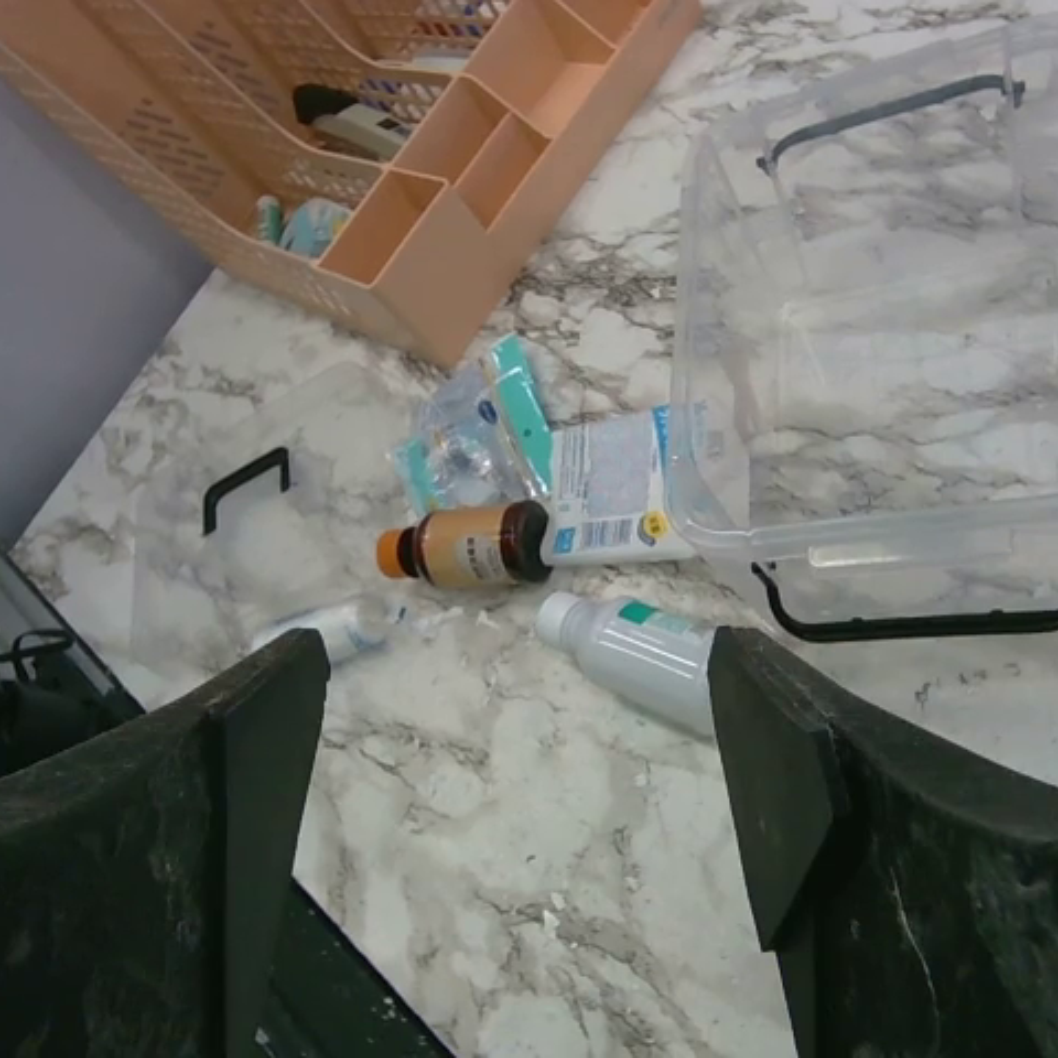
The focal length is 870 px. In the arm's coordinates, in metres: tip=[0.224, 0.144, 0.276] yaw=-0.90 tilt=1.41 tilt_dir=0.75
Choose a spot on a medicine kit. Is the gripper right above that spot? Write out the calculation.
Medicine kit: at (929, 309)
Where the gripper would land: (828, 854)
Error right in the image ≈ 0.094 m
Error up in the image ≈ 0.254 m
Image right, in the arm's axes = (cos(yaw), sin(yaw)) = (cos(-0.90), sin(-0.90)) = (0.622, -0.783)
Image up, in the arm's axes = (-sin(yaw), cos(yaw)) = (0.783, 0.622)
Move = error right · image right + error up · image up = 0.094 · (0.622, -0.783) + 0.254 · (0.783, 0.622) = (0.257, 0.084) m
New position = tip + move = (0.224, 0.144) + (0.257, 0.084) = (0.481, 0.228) m
Length of the move = √(0.257² + 0.084²) = 0.270 m
Lined up (within 0.02 m)? 0.270 ≥ 0.02, so no
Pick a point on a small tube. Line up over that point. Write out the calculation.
Small tube: at (347, 629)
Where the gripper would land: (828, 854)
Error right in the image ≈ -0.242 m
Error up in the image ≈ 0.138 m
Image right, in the arm's axes = (cos(yaw), sin(yaw)) = (cos(-0.90), sin(-0.90)) = (0.622, -0.783)
Image up, in the arm's axes = (-sin(yaw), cos(yaw)) = (0.783, 0.622)
Move = error right · image right + error up · image up = -0.242 · (0.622, -0.783) + 0.138 · (0.783, 0.622) = (-0.042, 0.275) m
New position = tip + move = (0.224, 0.144) + (-0.042, 0.275) = (0.182, 0.419) m
Length of the move = √((-0.042)² + 0.275²) = 0.278 m
Already lined up (within 0.02 m)? 0.278 ≥ 0.02, so no
